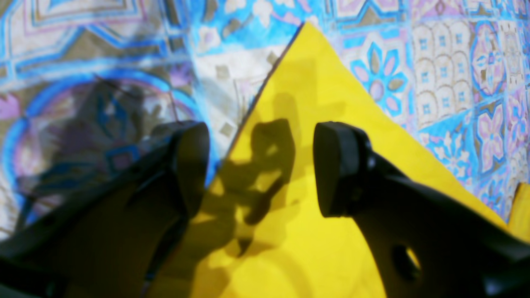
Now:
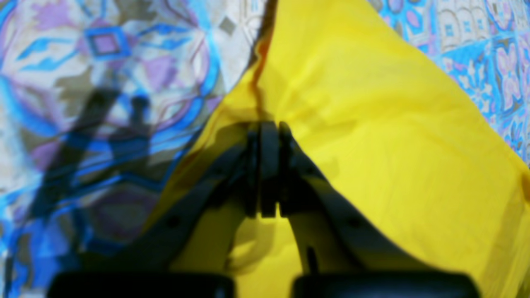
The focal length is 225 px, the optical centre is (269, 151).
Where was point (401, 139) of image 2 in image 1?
hidden
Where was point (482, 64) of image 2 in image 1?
[459, 134]
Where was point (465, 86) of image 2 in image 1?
[440, 156]
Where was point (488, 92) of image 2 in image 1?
[465, 159]
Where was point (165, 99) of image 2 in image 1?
hidden
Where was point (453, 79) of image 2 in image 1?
[429, 151]
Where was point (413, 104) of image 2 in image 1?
hidden
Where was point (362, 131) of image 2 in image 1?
hidden
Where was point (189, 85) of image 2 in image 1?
hidden
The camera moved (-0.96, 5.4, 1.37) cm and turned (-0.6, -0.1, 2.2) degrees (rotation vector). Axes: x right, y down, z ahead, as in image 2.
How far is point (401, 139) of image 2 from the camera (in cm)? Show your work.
Match in image 1: hidden, so can't triangulate
Estimated depth ≈ 16.5 cm
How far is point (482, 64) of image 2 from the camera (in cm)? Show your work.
Match in image 1: (459, 134)
Lens distortion: small
Without the rotation = (459, 134) rotated by (0.6, 0.1, -2.2) degrees = (459, 124)
Shift in y = 124 − 64 = 60 px
Pixels from centre = 124 − 151 = -27 px
Depth = (focal length × move down − pixels from centre × move ahead) / shift = (225 × 5.4 − (-27) × 1.37) / 60 = (1215 − (-36.99)) / 60 = 1251.99 / 60 = 20.9 cm
